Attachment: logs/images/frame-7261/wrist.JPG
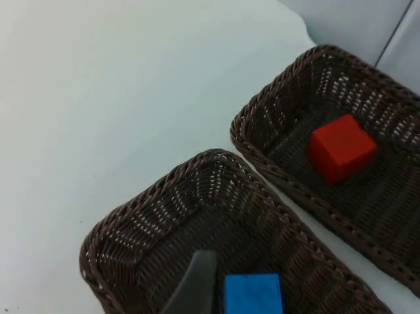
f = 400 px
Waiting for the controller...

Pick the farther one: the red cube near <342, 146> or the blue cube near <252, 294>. The red cube.
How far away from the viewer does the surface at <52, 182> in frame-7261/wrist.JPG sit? 48 cm.
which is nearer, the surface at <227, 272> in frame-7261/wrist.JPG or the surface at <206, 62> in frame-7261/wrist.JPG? The surface at <227, 272> in frame-7261/wrist.JPG.
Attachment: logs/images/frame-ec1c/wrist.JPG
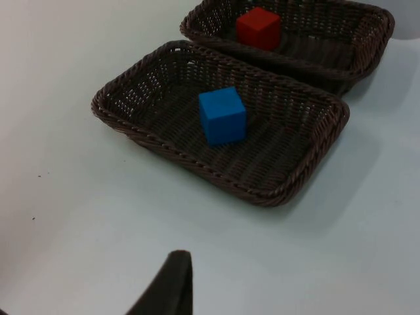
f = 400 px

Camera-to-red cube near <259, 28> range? 60 cm.
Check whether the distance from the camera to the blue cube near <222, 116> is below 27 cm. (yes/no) No.
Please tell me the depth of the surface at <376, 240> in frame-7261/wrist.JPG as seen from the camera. 43 cm.
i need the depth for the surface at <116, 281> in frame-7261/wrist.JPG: 38 cm.
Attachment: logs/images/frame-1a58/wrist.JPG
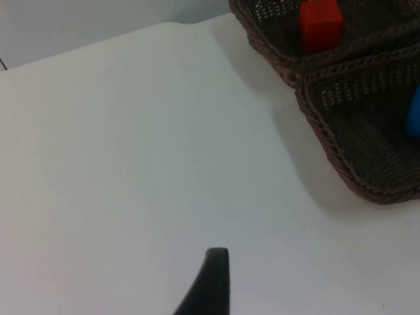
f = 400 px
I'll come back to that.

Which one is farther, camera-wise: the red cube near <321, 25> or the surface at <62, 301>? The red cube near <321, 25>.
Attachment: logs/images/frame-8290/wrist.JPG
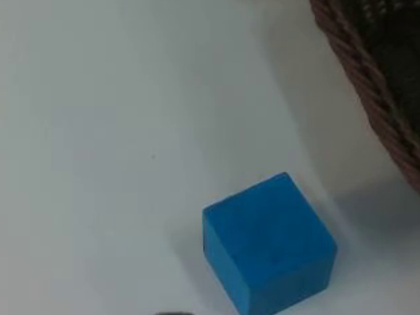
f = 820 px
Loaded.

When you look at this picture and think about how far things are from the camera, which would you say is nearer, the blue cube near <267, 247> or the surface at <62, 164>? The blue cube near <267, 247>.
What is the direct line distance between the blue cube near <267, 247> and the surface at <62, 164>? 15 cm.
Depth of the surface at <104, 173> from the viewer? 49 cm.
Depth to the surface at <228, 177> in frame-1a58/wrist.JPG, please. 50 cm.
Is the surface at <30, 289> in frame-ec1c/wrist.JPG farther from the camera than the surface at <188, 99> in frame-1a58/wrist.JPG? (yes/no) No.
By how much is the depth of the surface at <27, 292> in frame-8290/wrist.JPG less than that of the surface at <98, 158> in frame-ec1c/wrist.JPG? 9 cm.
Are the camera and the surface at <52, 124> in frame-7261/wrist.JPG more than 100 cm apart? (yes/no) No.
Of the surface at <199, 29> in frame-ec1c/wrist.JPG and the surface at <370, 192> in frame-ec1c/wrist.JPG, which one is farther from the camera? The surface at <199, 29> in frame-ec1c/wrist.JPG.
